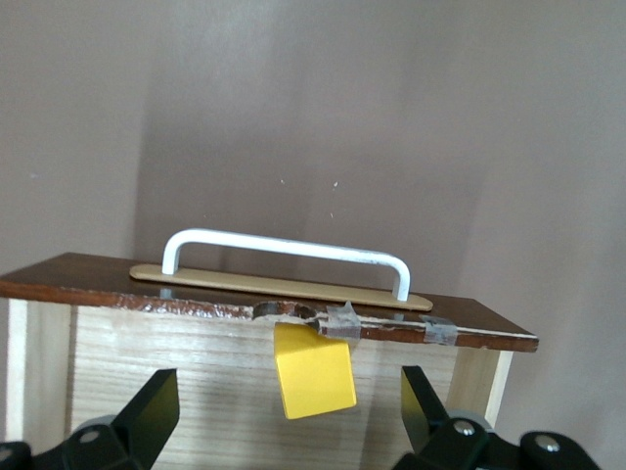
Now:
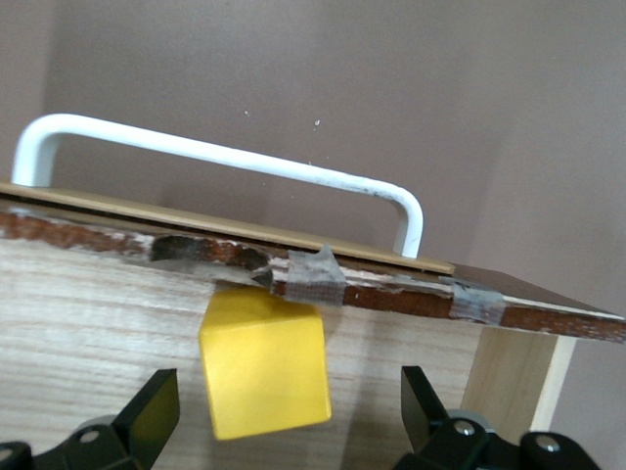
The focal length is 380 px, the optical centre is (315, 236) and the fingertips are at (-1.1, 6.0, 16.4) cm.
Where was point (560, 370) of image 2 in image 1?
[504, 369]
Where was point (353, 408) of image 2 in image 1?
[371, 398]
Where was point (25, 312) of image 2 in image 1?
[158, 343]
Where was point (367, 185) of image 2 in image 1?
[372, 258]
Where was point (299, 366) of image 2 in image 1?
[336, 374]
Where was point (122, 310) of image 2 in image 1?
[217, 339]
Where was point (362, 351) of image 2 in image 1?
[376, 358]
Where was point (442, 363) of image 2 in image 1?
[433, 365]
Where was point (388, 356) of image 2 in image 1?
[394, 362]
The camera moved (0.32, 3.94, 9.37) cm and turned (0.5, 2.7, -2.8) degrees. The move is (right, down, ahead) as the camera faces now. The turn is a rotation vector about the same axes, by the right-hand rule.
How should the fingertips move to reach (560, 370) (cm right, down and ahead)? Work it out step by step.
In image 1: (504, 369)
Lens distortion: small
With the camera's turn undone = (504, 369) rotated by (-0.5, -2.7, 2.8) degrees = (476, 378)
Shift in x = 476 - 560 = -84 px
Pixels from centre = 476 - 315 = 161 px
Depth = (focal length * move right - pixels from centre * move ahead) / shift = (380 * 0.32 - 161 * 9.37) / (-84) = (121.6 - 1508.57) / (-84) = -1386.97 / (-84) = 16.5 cm
Right of the camera: about 10.8 cm
Down from the camera: about 5.9 cm
Offset = (right, down, depth) - fingertips = (10.8, 5.9, 16.5) - (-1.1, 6.0, 16.4) = (11.9, -0.1, 0.1) cm
Between the fingers? no
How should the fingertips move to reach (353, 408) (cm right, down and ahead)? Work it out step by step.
In image 1: (371, 398)
Lens distortion: small
With the camera's turn undone = (371, 398) rotated by (-0.5, -2.7, 2.8) degrees = (345, 403)
Shift in x = 345 - 353 = -8 px, too small to triangulate
Depth: about 20.7 cm
Right of the camera = (x - centre x) * depth / focal length = (353 - 315) * 20.7 / 380 = 2.1 cm
Down from the camera = (y - centre y) * depth / focal length = (408 - 236) * 20.7 / 380 = 9.4 cm
Offset = (right, down, depth) - fingertips = (2.1, 9.4, 20.7) - (-1.1, 6.0, 16.4) = (3.2, 3.4, 4.3) cm
Between the fingers? no
